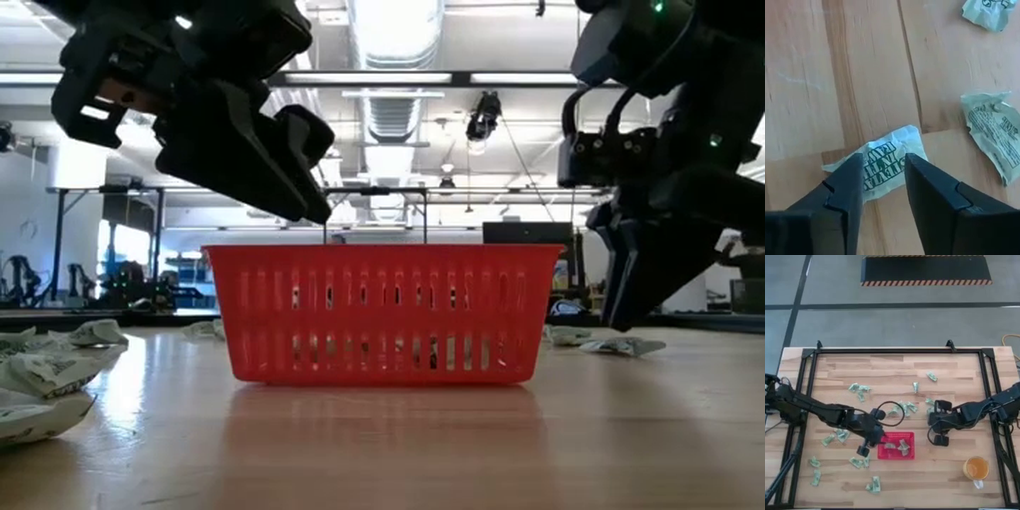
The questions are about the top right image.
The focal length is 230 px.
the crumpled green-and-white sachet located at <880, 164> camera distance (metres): 0.118
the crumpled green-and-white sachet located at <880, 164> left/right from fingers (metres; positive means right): -0.004
